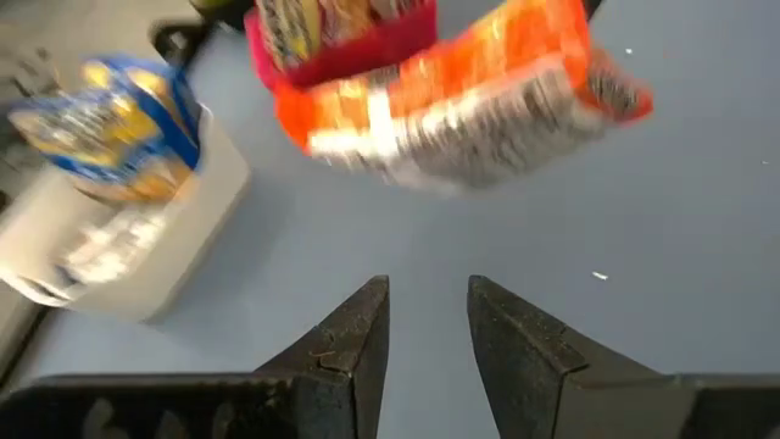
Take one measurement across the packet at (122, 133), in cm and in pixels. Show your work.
Physical span ≈ 12.5 cm
Opposite edges: (67, 170), (189, 89)
Apparent span = √((189 - 67)² + (170 - 89)²) = 146 px
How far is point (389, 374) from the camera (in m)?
0.268
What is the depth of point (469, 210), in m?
0.311
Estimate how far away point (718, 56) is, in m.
0.314
